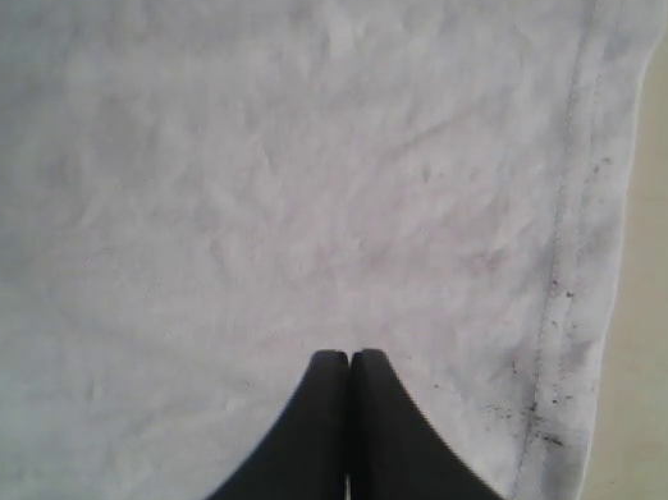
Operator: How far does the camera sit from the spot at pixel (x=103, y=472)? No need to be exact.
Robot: 22 cm
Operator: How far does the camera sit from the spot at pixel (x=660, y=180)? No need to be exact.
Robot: 19 cm
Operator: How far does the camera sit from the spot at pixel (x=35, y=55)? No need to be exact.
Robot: 20 cm
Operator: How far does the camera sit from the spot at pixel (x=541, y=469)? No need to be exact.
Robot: 21 cm
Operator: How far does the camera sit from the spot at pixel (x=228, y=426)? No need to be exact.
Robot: 21 cm
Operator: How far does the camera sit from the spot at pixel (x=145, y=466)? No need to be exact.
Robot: 22 cm
